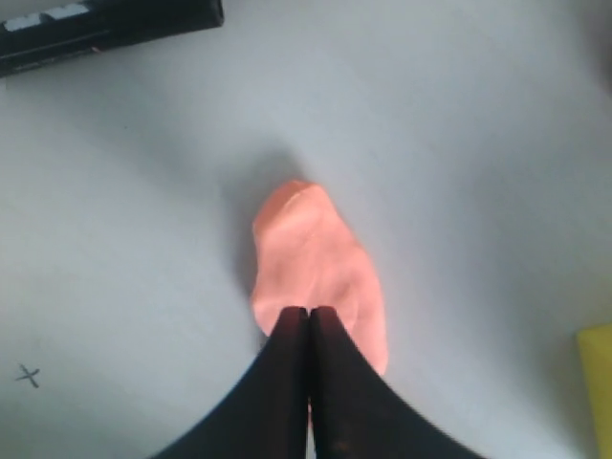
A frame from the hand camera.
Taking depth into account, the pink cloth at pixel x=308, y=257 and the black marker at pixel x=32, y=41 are 101mm apart.
